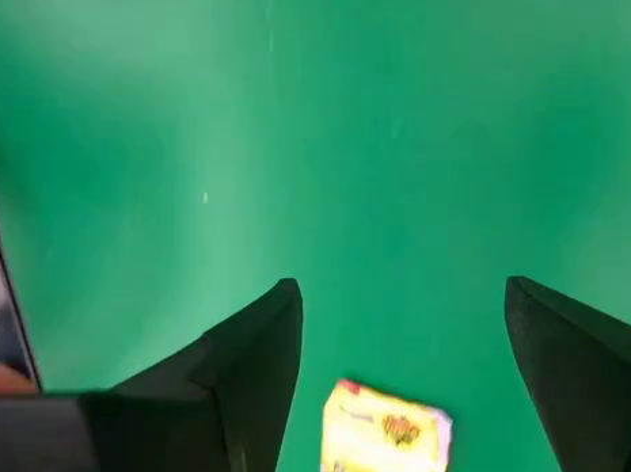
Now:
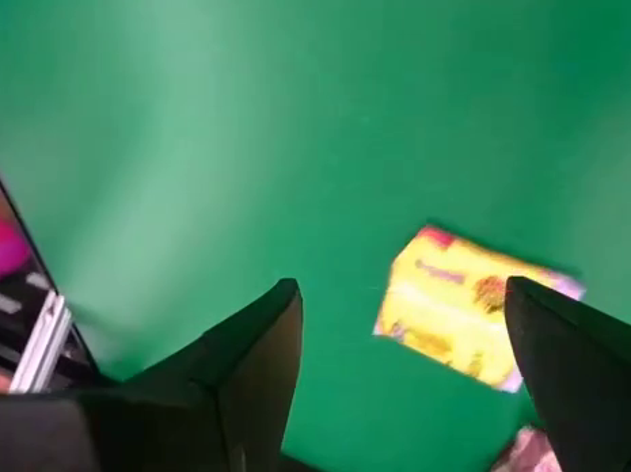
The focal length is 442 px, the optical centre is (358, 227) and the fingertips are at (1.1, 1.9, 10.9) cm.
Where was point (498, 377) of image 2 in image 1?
out of view
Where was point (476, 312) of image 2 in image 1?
[388, 445]
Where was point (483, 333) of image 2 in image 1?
[396, 463]
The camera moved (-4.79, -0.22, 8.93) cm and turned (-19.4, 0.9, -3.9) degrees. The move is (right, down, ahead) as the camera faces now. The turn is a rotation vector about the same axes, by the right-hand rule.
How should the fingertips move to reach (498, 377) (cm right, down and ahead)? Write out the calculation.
Same point in image 1: out of view, so can't triangulate
Depth by eye ≈ 22.5 cm
Right of the camera = (x − centre x) × depth ÷ focal length = (498 − 358) × 22.5 ÷ 442 = 7.1 cm
Down from the camera = (y − centre y) × depth ÷ focal length = (377 − 227) × 22.5 ÷ 442 = 7.6 cm
Offset = (right, down, depth) − fingertips = (7.1, 7.6, 22.5) − (1.1, 1.9, 10.9) = (6.0, 5.7, 11.6) cm
Between the fingers? no
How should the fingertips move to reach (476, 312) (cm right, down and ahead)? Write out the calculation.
Same point in image 1: (388, 445)
Lens distortion: small
Corrected for the turn = (388, 445) rotated by (19.4, -0.9, 3.9) degrees = (370, 281)
Disparity in x = 370 − 476 = -106 px
Pixels from centre = 370 − 358 = 12 px
Depth = (focal length × move right − pixels from centre × move ahead) ÷ disparity = (442 × (-4.79) − 12 × 8.93) ÷ (-106) = (-2117.18 − 107.16) ÷ (-106) = -2224.34 ÷ (-106) = 21.0 cm
Right of the camera = (x − centre x) × depth ÷ focal length = (476 − 358) × 21.0 ÷ 442 = 5.6 cm
Down from the camera = (y − centre y) × depth ÷ focal length = (312 − 227) × 21.0 ÷ 442 = 4.0 cm
Offset = (right, down, depth) − fingertips = (5.6, 4.0, 21.0) − (1.1, 1.9, 10.9) = (4.5, 2.1, 10.1) cm
Between the fingers? no
